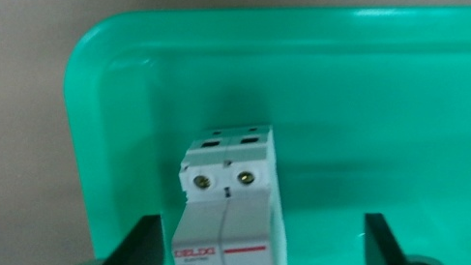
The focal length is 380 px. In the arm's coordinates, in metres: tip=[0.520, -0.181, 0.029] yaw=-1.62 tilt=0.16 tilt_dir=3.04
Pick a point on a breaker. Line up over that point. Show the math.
Breaker: pixel (228, 245)
Spot straight below the gripper: (262, 223)
Gap right in the image ≈ -0.010 m
Gap up in the image ≈ 0.014 m (measured in the arm's xy plane; from this camera angle, the point appears below the landing spot)
Image right, in the arm's axes = (cos(yaw), sin(yaw)) = (cos(-1.62), sin(-1.62)) = (-0.049, -0.999)
Image up, in the arm's axes = (-sin(yaw), cos(yaw)) = (0.999, -0.049)
Move = gap right × image right + gap up × image up = -0.010 × (-0.049, -0.999) + 0.014 × (0.999, -0.049) = (0.014, 0.009) m
Goal = tip + move = (0.520, -0.181) + (0.014, 0.009) = (0.534, -0.172) m
Length of the move = √(0.014² + 0.009²) = 0.017 m
Lined up before moving (within 0.02 m)? 0.017 < 0.02, so yes
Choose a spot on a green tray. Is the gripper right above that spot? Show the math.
Green tray: pixel (445, 120)
Spot straight below the gripper: (262, 223)
Gap right in the image ≈ 0.089 m
Gap up in the image ≈ 0.035 m
Image right, in the arm's axes = (cos(yaw), sin(yaw)) = (cos(-1.62), sin(-1.62)) = (-0.049, -0.999)
Image up, in the arm's axes = (-sin(yaw), cos(yaw)) = (0.999, -0.049)
Move = gap right × image right + gap up × image up = 0.089 × (-0.049, -0.999) + 0.035 × (0.999, -0.049) = (0.031, -0.091) m
Goal = tip + move = (0.520, -0.181) + (0.031, -0.091) = (0.551, -0.272) m
Length of the move = √(0.031² + (-0.091)²) = 0.096 m
Lined up (within 0.02 m)? 0.096 ≥ 0.02, so no
